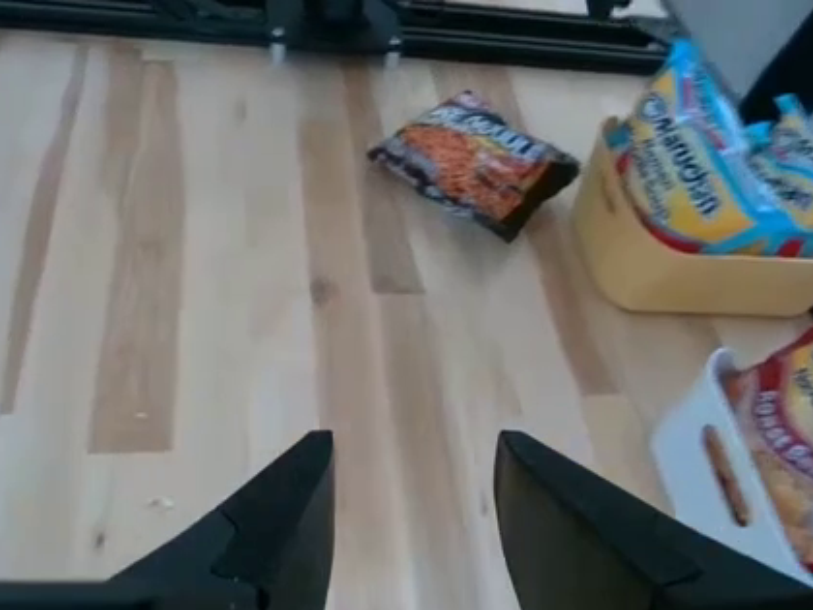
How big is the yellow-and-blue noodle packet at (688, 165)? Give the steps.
Actual size ~ 12.4 cm
Endpoints: (649, 86), (732, 252)
Size in the image = sqrt((732 - 649)**2 + (252 - 86)**2) = 186 px
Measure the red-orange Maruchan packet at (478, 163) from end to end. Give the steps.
Actual size ~ 11.9 cm
Endpoints: (412, 120), (538, 202)
Size in the image = sqrt((538 - 412)**2 + (202 - 120)**2) = 150 px
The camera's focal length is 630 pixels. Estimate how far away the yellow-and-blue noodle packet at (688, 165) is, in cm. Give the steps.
Distance = focal length * actual size / size in the image = 630 * 12.4 / 186 = 42.0 cm
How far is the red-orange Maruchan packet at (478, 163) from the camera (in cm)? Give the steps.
Distance = focal length * actual size / size in the image = 630 * 11.9 / 150 = 50.0 cm
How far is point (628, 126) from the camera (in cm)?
43.3
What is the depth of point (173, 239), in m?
0.449
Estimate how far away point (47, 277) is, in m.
0.416
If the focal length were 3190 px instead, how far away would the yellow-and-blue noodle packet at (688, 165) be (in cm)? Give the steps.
Distance = focal length * actual size / size in the image = 3190 * 12.4 / 186 = 212.7 cm
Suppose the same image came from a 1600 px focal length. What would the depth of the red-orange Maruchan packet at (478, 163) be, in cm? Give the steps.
Distance = focal length * actual size / size in the image = 1600 * 11.9 / 150 = 126.9 cm
